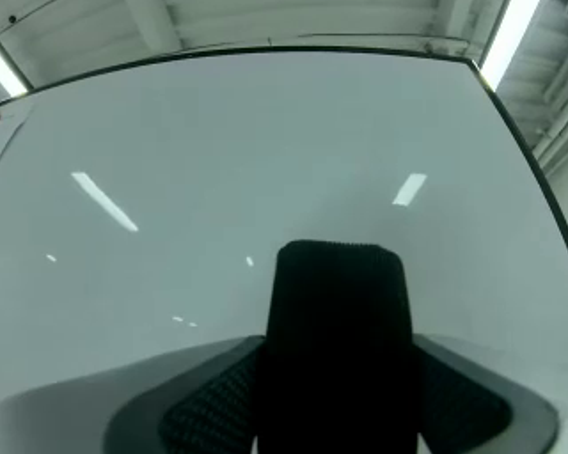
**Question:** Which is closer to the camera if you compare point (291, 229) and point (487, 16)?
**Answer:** Of point (487, 16) and point (291, 229), the one nearer the lens is point (291, 229).

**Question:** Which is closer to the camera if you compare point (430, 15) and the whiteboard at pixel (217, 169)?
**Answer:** Of the whiteboard at pixel (217, 169) and point (430, 15), the one nearer the lens is the whiteboard at pixel (217, 169).

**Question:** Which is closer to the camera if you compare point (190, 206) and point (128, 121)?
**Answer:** Of point (128, 121) and point (190, 206), the one nearer the lens is point (190, 206).

